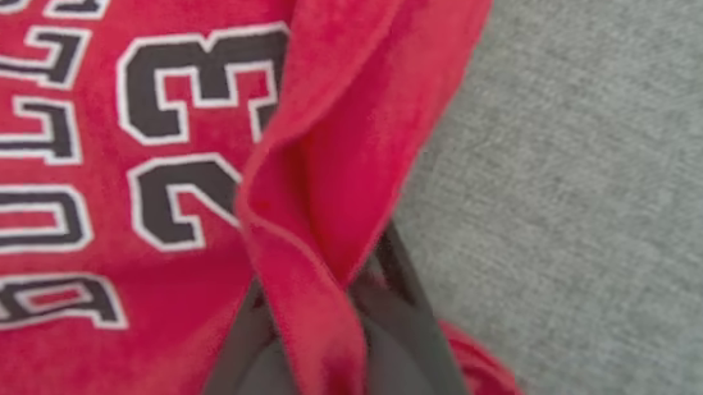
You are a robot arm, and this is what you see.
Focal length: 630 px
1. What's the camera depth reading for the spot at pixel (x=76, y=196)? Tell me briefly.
Seen from the camera, the spot at pixel (x=76, y=196) lies at a depth of 84mm.
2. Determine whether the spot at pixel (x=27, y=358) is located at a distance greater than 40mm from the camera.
Yes
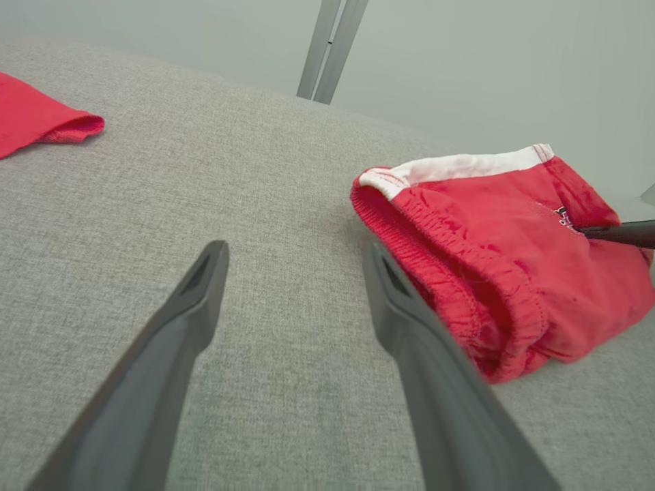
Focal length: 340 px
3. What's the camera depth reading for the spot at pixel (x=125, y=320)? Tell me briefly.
Seen from the camera, the spot at pixel (x=125, y=320) lies at a depth of 136mm.
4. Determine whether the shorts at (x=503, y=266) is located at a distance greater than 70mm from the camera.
Yes
